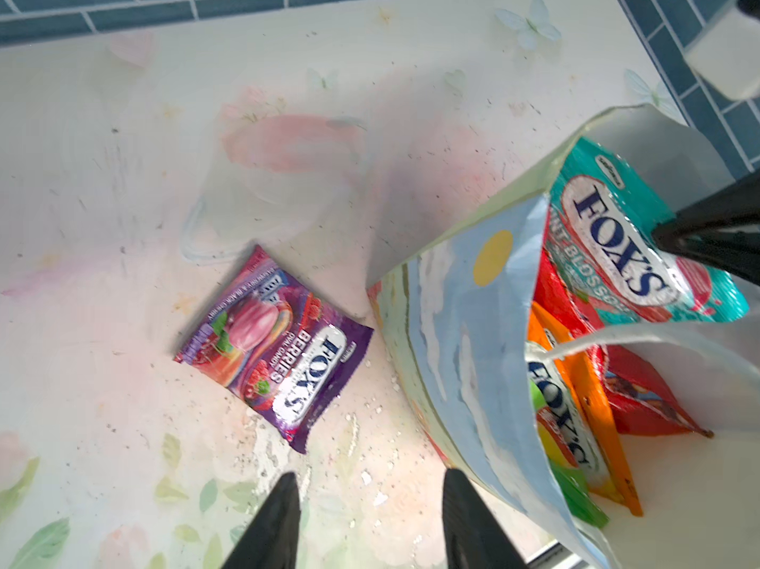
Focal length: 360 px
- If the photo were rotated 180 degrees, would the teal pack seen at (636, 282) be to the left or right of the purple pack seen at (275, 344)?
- Left.
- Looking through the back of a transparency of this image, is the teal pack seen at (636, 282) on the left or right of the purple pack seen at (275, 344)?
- Left.
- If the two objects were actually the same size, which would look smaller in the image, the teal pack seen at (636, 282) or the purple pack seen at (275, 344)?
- The purple pack.
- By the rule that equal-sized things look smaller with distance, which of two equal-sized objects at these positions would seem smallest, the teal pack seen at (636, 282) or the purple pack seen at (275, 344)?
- The purple pack.
